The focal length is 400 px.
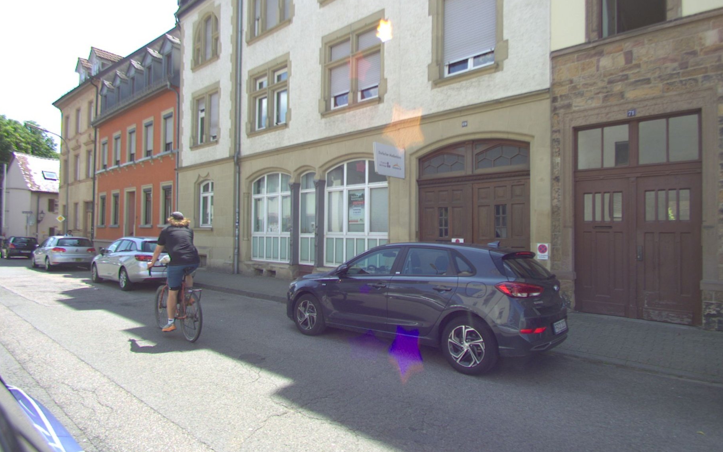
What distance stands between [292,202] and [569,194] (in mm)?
7926

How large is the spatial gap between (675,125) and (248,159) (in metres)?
11.9

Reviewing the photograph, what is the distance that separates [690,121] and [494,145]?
3419 mm

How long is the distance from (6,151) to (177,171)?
133 feet

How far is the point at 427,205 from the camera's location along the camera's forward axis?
961 cm

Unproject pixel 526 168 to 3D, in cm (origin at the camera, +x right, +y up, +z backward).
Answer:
(333, 113, -804)

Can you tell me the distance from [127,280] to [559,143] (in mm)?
10868

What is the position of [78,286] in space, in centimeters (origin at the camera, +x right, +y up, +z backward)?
(-865, -180, -1204)

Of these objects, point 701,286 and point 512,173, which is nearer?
point 701,286

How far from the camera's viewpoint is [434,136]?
30.0 ft

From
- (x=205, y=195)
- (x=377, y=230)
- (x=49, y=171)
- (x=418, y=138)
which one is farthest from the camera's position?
(x=49, y=171)

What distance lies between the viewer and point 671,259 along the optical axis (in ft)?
21.7

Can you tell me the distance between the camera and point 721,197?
19.7ft

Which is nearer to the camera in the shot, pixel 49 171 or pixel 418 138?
pixel 418 138

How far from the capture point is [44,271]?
16.5 meters

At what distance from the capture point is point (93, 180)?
25450 millimetres

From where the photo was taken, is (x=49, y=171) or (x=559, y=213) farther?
(x=49, y=171)

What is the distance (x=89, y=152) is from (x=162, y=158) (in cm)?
1153

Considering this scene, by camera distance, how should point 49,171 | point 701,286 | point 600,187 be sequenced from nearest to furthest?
point 701,286 < point 600,187 < point 49,171

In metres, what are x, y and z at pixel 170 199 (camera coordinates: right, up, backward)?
(-9.00, 1.24, -18.56)

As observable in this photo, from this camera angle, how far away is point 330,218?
39.1 ft

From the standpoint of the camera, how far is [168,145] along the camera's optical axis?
61.8ft

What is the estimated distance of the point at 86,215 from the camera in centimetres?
2682
